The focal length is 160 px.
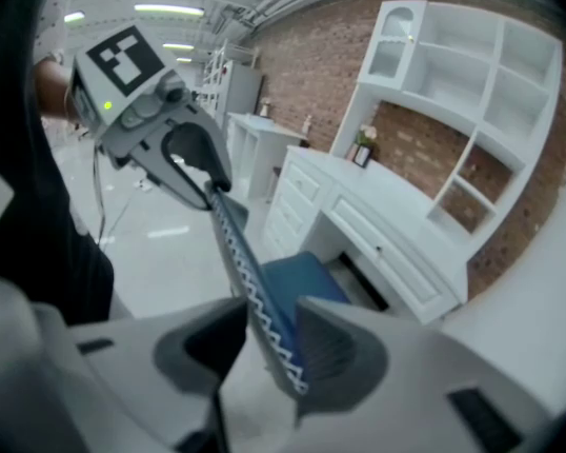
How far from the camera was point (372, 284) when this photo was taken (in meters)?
1.18

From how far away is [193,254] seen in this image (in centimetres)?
96.2

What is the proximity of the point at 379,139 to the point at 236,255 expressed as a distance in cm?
132.2

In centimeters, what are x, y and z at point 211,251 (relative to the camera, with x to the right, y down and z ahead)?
(-49.9, 17.8, 103.8)

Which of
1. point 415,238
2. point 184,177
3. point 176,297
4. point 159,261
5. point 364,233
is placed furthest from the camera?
point 159,261

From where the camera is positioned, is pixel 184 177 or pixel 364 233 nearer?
pixel 184 177

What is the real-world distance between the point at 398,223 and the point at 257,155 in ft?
4.28

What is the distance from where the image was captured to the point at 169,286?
75.9 centimetres

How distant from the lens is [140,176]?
1.33 meters

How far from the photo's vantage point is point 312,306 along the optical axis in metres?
0.10

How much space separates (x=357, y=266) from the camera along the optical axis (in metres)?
1.29

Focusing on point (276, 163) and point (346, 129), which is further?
point (276, 163)

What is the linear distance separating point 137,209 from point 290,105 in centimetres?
202.9

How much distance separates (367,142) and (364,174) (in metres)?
0.30

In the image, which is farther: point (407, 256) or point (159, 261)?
point (159, 261)

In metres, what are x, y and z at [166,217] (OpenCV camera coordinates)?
(-0.948, -0.068, 1.094)

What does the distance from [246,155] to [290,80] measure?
1.17m

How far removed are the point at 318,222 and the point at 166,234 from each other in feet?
3.47

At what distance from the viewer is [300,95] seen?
1.51 m

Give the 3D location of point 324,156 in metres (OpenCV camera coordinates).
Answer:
(0.267, -0.442, 0.933)

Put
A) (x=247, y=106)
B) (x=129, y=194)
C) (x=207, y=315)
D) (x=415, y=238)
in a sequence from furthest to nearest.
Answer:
(x=247, y=106), (x=129, y=194), (x=415, y=238), (x=207, y=315)

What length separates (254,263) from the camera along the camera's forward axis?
12.4 centimetres

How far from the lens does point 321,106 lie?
4.357 ft
